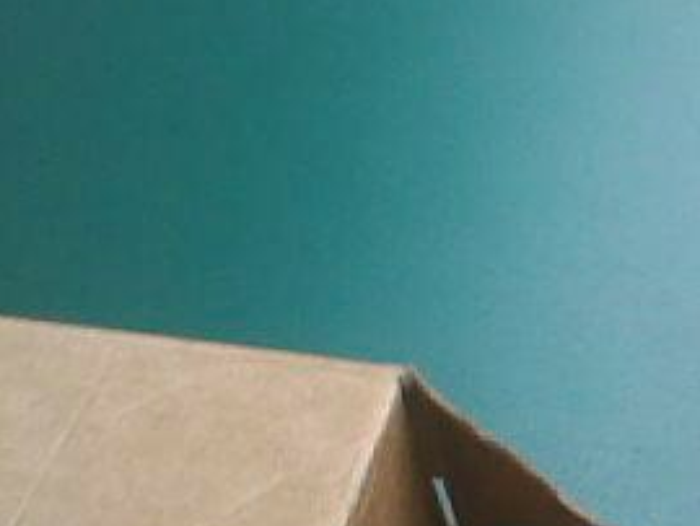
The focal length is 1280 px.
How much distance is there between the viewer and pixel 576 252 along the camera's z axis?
0.489m

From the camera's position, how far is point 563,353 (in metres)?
0.467

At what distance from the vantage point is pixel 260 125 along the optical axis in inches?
21.51

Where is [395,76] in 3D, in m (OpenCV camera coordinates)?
(0.019, -0.080, 0.551)

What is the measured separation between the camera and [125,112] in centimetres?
56.0

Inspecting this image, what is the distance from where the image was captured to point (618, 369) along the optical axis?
46.0 cm

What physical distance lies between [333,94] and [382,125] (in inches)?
1.09

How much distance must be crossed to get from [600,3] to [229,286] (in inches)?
8.13

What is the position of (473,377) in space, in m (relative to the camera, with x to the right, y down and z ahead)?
(0.045, 0.042, 0.467)

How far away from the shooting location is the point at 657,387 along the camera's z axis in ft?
1.486

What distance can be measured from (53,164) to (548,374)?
0.738 ft

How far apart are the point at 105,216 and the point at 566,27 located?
20.9 cm

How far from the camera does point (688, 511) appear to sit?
1.398ft

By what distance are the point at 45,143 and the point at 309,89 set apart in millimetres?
110

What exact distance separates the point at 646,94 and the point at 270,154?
0.158 m

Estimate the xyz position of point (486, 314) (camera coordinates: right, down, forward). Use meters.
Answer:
(0.051, 0.020, 0.480)

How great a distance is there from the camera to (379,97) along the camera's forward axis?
1.790 feet

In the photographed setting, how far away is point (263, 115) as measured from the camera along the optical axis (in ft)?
1.801
